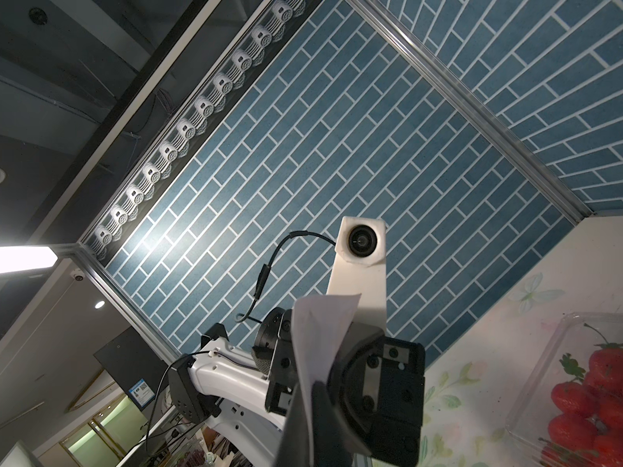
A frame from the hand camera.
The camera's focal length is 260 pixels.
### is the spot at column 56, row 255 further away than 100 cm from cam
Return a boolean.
False

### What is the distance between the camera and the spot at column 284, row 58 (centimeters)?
73.4 cm

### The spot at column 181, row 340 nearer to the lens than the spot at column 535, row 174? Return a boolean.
False

